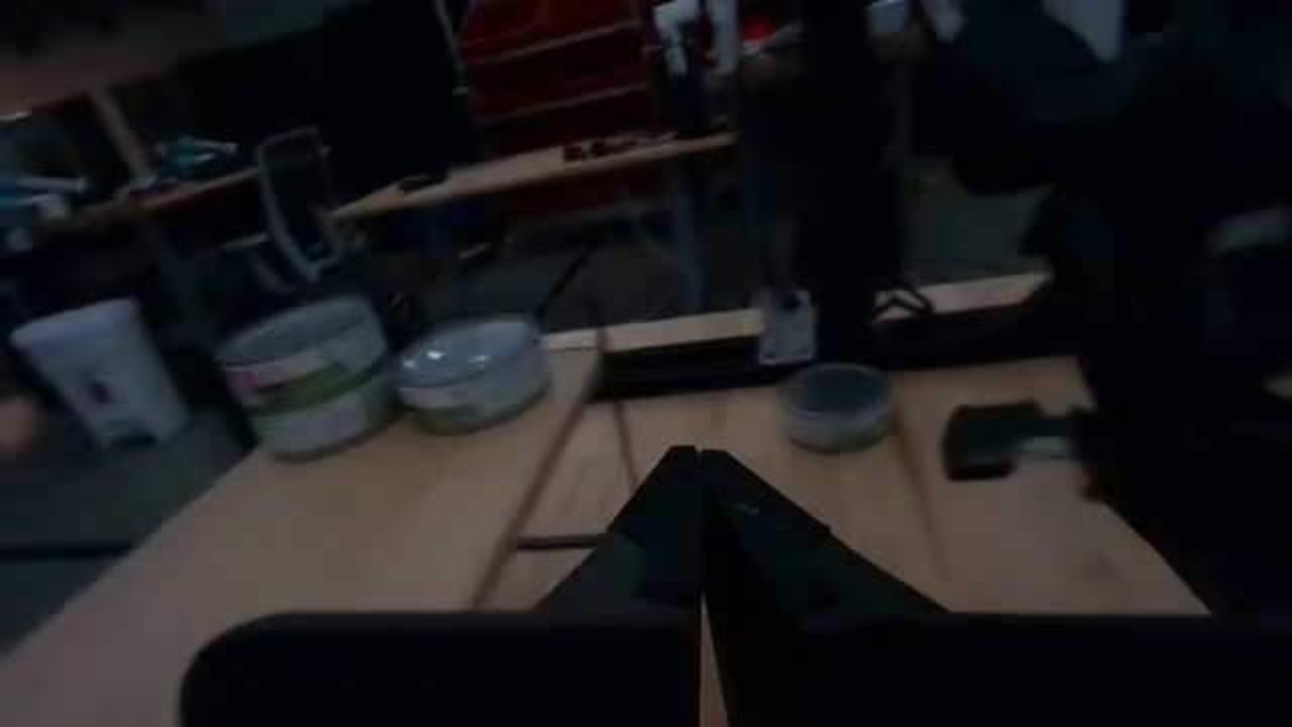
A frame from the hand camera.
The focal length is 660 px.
From this photo, how wide is the single tin near (836, 404)? Answer in meters.
=> 0.08 m.
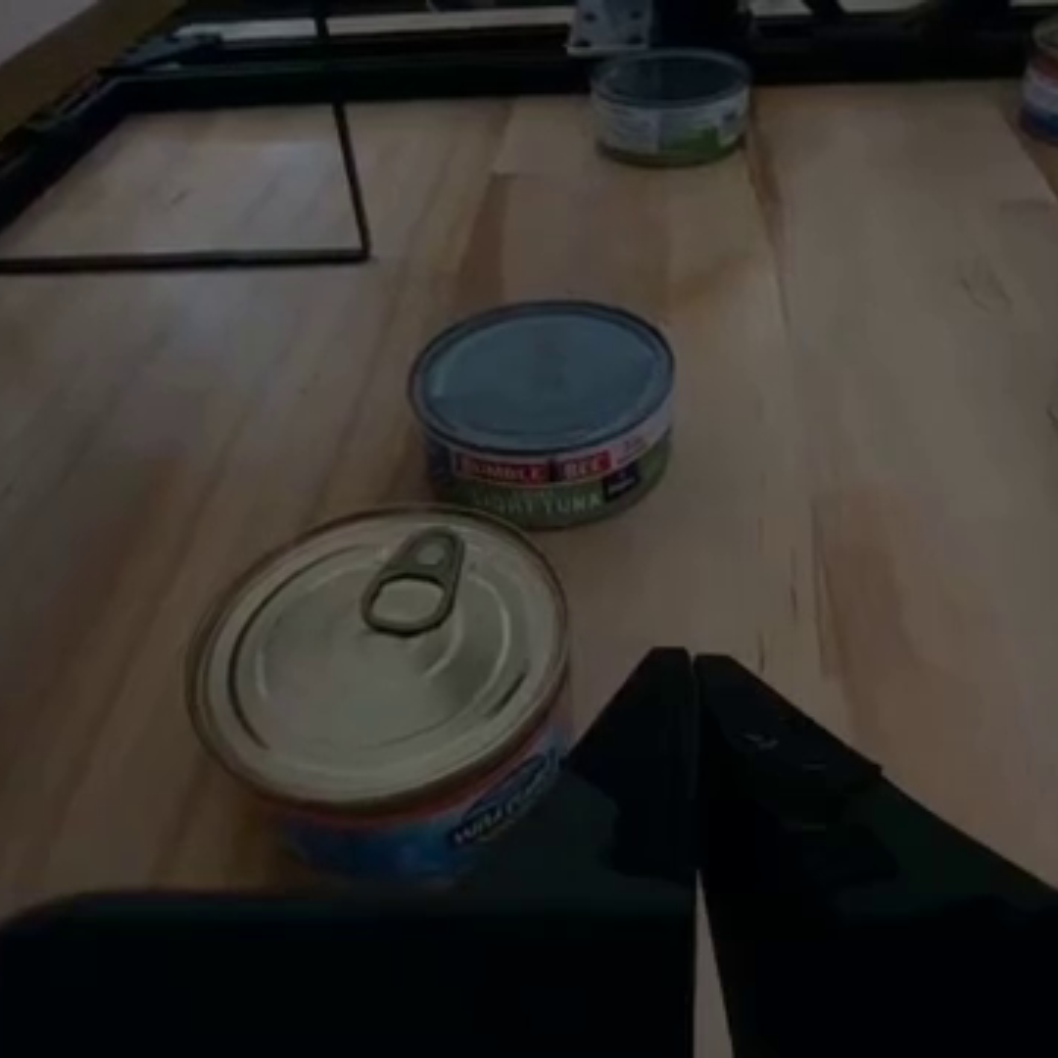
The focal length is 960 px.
From this photo, how wide is the blue-grey-topped tin near (542, 398)? Answer in meters.
=> 0.08 m.
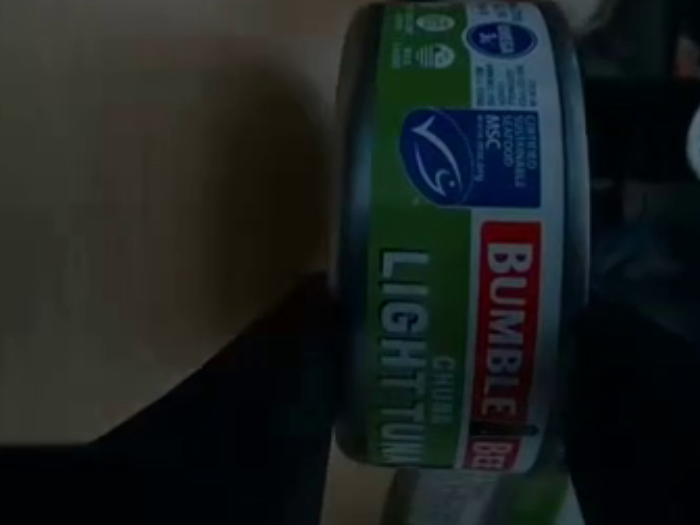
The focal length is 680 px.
From this photo, how wide is the green-labelled tin near (461, 236)? Answer in meters.
=> 0.03 m.
